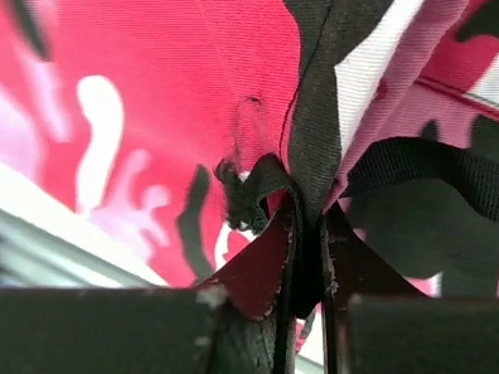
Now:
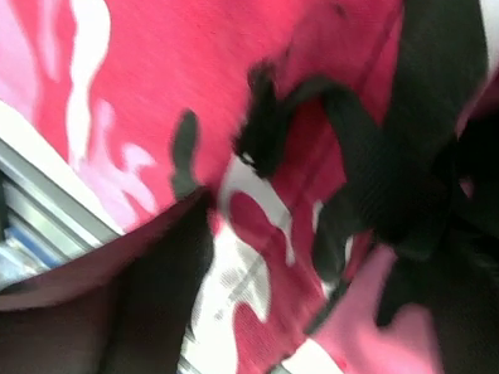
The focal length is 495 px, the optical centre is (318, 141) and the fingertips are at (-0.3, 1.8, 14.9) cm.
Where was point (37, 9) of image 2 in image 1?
[34, 92]
